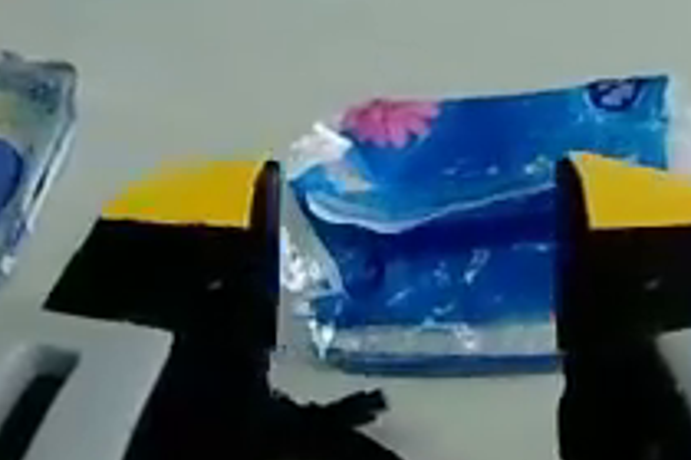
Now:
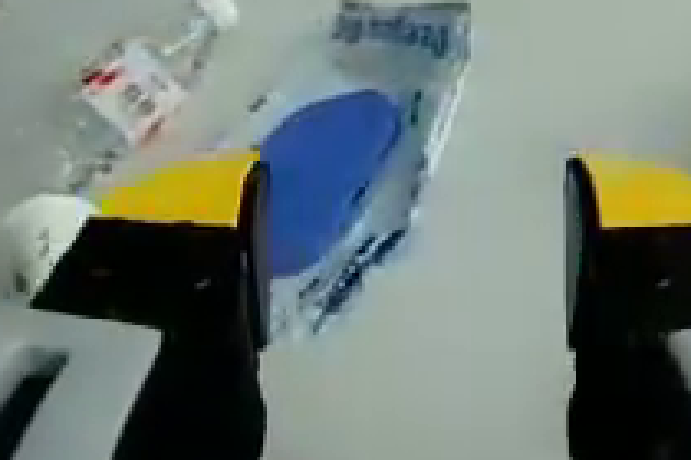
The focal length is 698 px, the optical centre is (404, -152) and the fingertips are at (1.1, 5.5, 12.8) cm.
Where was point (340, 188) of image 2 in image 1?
out of view
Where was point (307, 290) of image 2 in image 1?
out of view
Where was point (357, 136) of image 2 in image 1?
out of view
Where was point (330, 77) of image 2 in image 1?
out of view
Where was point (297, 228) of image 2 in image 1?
out of view
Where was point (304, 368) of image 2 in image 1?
out of view
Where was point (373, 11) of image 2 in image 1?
[18, 63]
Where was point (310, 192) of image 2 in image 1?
out of view
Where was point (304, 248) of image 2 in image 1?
out of view
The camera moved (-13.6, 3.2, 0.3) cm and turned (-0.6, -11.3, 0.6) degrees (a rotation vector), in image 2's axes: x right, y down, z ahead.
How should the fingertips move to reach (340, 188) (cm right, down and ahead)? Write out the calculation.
Match in image 1: out of view, so can't triangulate
Estimated depth ~ 29.7 cm
Right of the camera ~ -3.0 cm
Down from the camera ~ 15.9 cm
From the fingertips = (right, down, depth) - fingertips = (-3.0, 15.9, 29.7) - (1.1, 5.5, 12.8) = (-4.1, 10.4, 16.9) cm
Would the fingertips close on that exact spot? no
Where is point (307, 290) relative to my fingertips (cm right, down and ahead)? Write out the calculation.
Match in image 1: out of view, so can't triangulate
Estimated depth ~ 25.7 cm
Right of the camera ~ -4.2 cm
Down from the camera ~ 19.3 cm
From the fingertips = (right, down, depth) - fingertips = (-4.2, 19.3, 25.7) - (1.1, 5.5, 12.8) = (-5.3, 13.8, 12.9) cm
Would the fingertips close on that exact spot? no
